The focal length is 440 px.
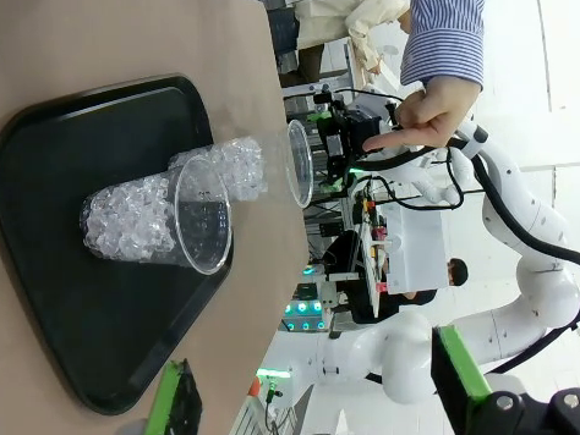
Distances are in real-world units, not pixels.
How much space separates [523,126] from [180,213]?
4.39 metres

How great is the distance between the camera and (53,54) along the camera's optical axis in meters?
0.32

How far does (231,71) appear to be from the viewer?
68.1 centimetres

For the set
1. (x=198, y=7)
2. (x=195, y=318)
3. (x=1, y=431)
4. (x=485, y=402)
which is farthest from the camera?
(x=198, y=7)

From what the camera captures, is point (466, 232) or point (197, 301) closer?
point (197, 301)

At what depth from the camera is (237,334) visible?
635mm

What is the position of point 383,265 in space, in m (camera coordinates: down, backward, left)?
(0.320, -2.875, -0.623)

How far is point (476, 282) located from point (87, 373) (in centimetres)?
457.7

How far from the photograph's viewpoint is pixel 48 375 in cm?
29.3

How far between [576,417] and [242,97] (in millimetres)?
695

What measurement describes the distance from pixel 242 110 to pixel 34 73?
0.44 meters

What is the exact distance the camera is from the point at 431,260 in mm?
2593

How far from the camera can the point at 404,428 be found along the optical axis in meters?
2.83

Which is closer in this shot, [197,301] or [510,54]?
[197,301]

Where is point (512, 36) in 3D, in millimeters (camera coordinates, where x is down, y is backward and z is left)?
(-1771, -3623, -2108)

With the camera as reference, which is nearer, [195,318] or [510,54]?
[195,318]

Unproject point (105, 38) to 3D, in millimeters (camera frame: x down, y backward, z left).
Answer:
(-175, -381, 180)

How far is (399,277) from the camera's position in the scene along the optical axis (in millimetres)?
2627

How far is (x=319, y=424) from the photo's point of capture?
3047 mm

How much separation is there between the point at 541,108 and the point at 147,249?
14.638 ft

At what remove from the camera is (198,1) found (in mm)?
569

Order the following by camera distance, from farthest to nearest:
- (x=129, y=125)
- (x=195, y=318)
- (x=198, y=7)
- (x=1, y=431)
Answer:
(x=198, y=7)
(x=195, y=318)
(x=129, y=125)
(x=1, y=431)

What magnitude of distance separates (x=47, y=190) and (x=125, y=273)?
0.400 ft
